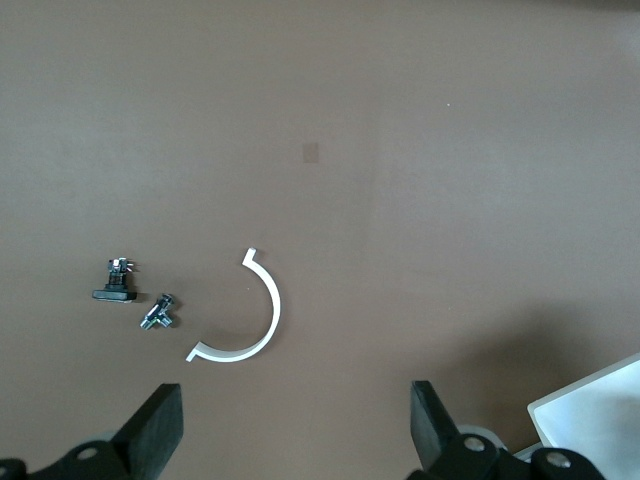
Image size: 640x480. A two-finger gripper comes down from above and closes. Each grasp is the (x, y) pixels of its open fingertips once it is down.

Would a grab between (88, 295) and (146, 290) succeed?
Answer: Yes

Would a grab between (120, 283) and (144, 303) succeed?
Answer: No

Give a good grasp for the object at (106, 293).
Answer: [[95, 284], [141, 293]]

